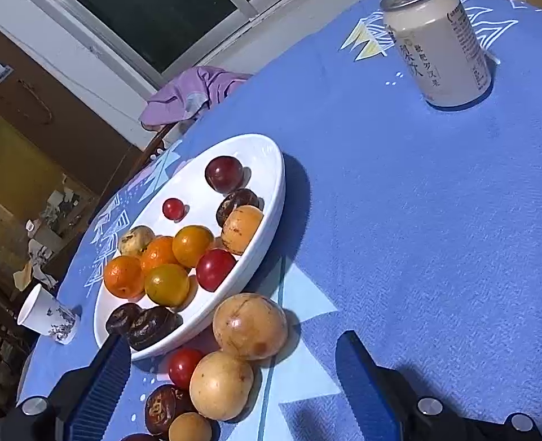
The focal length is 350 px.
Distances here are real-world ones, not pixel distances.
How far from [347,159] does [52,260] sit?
4.705ft

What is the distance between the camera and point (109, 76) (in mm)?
1318

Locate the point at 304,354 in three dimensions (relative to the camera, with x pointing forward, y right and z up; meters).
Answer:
(0.191, 0.021, -0.077)

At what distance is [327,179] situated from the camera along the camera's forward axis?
283 mm

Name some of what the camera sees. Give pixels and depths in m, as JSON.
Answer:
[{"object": "drink can", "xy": [438, 42], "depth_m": 0.194}]

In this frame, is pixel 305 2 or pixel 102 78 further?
pixel 102 78

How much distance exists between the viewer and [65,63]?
1241 mm

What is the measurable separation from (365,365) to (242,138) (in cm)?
29.7

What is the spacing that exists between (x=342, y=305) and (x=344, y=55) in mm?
347

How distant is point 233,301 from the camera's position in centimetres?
19.9

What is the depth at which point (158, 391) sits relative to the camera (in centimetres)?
21.7

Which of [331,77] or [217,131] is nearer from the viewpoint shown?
[331,77]

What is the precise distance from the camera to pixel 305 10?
1158mm

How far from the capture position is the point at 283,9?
1.169 metres

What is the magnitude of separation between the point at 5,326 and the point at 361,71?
220.0 centimetres

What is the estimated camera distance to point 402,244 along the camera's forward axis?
0.197 m

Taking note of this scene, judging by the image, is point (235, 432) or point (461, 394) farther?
point (235, 432)

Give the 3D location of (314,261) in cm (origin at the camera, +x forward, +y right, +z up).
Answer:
(23.6, 3.0, -2.7)
